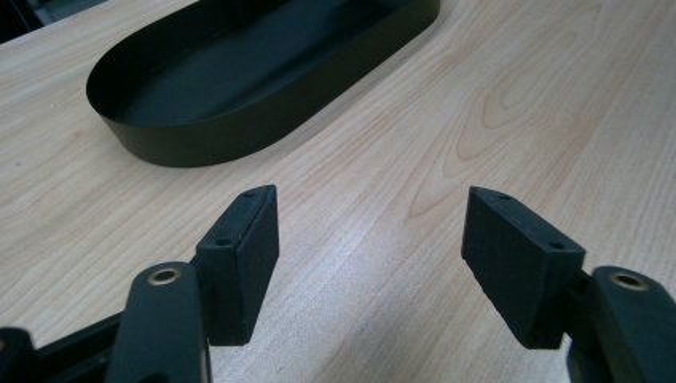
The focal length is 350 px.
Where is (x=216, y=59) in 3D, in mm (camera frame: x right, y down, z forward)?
(-97, -105, 274)

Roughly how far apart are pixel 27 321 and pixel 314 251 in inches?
5.03

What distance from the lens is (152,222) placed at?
177 millimetres

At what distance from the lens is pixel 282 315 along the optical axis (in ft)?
0.453

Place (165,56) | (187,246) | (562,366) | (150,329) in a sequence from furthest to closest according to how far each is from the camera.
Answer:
(165,56) → (187,246) → (562,366) → (150,329)

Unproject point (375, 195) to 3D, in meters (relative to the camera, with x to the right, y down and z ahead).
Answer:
(0.018, 0.002, 0.171)

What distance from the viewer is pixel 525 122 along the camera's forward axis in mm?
192

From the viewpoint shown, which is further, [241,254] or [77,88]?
[77,88]

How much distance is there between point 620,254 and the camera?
137mm

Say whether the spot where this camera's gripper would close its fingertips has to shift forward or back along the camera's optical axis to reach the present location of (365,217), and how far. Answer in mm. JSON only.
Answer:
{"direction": "forward", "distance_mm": 50}

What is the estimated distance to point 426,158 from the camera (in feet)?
0.601

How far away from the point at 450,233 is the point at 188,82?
21.6cm

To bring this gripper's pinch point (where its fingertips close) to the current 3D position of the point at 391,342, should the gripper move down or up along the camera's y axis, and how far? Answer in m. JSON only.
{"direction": "down", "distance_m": 0.048}

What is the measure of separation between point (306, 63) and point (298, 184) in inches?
4.60

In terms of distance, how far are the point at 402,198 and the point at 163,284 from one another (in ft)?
0.403

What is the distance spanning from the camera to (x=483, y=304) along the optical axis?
0.432ft

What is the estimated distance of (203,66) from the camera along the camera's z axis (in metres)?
0.269

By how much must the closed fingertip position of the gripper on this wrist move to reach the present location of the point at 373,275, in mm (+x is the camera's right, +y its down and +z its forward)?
(5, 27, 31)

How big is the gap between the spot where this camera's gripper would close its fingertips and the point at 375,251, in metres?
0.043

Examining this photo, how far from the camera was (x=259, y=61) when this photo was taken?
0.264 m

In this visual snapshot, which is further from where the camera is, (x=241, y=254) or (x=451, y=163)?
(x=451, y=163)

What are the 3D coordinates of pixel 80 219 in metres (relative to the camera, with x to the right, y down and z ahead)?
(-0.138, 0.015, 0.184)

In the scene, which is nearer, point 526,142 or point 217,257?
point 217,257

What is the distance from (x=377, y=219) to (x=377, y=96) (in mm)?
96

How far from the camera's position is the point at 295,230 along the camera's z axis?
0.164 metres

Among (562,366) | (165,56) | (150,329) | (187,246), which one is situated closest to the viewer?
(150,329)
